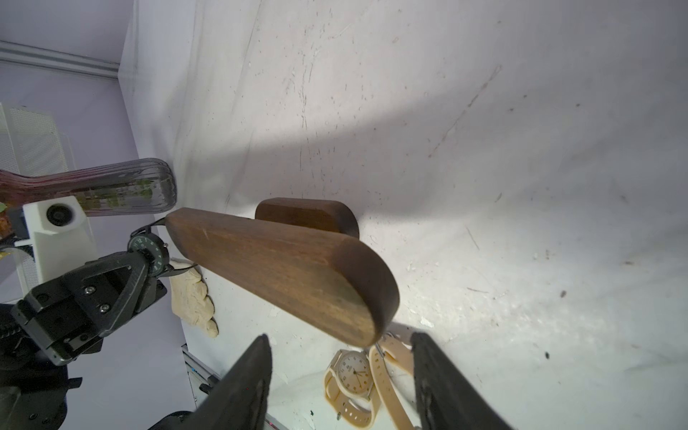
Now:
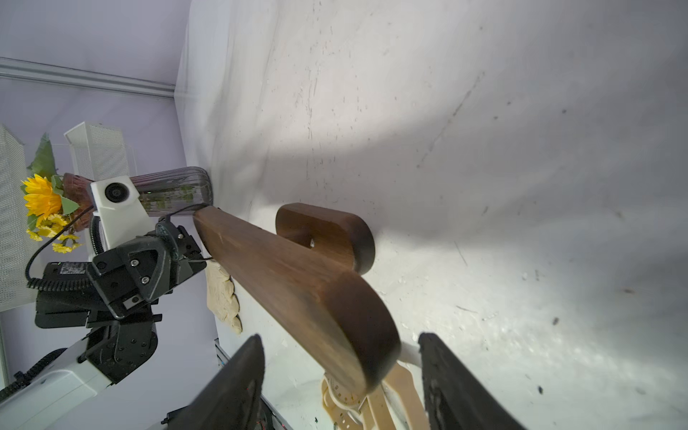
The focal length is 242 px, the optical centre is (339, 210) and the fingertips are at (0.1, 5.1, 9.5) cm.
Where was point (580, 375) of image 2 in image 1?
[584, 338]
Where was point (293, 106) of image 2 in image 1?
[283, 92]
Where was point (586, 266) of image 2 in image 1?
[593, 244]
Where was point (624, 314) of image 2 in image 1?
[626, 283]
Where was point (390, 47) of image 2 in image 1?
[400, 35]
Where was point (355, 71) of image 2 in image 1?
[359, 57]
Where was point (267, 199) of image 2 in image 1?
[249, 193]
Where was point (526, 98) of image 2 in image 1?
[541, 92]
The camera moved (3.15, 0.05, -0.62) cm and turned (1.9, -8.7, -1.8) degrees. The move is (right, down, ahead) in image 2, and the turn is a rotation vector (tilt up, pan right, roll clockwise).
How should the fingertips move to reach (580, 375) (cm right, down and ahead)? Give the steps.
Same point in image 1: (584, 338)
Lens distortion: small
Without the rotation = (584, 338) rotated by (-1.9, 8.7, 1.8) degrees = (674, 385)
Parallax in x = 674 - 580 = 94 px
Pixels from centre = 674 - 339 = 335 px
Depth = (focal length * move right - pixels from centre * move ahead) / parallax = (242 * 3.15 - 335 * (-0.62)) / 94 = (762.3 - (-207.7)) / 94 = 970 / 94 = 10.3 cm
Right of the camera: about 10.3 cm
Down from the camera: about 6.6 cm
From the fingertips = (right, down, depth) - fingertips = (10.3, 6.6, 10.3) - (0.1, 5.1, 9.5) = (10.2, 1.5, 0.8) cm
Would closing now pinch that exact spot? no
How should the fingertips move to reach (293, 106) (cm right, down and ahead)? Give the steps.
Same point in image 1: (283, 92)
Lens distortion: small
Without the rotation = (283, 92) rotated by (-1.9, 8.7, 1.8) degrees = (325, 103)
Parallax in x = 325 - 293 = 32 px
Pixels from centre = 325 - 339 = -14 px
Depth = (focal length * move right - pixels from centre * move ahead) / parallax = (242 * 3.15 - (-14) * (-0.62)) / 32 = (762.3 - 8.68) / 32 = 753.62 / 32 = 23.6 cm
Right of the camera: about -4.5 cm
Down from the camera: about -9.4 cm
From the fingertips = (right, down, depth) - fingertips = (-4.5, -9.4, 23.6) - (0.1, 5.1, 9.5) = (-4.6, -14.5, 14.1) cm
Would closing now pinch that exact spot? no
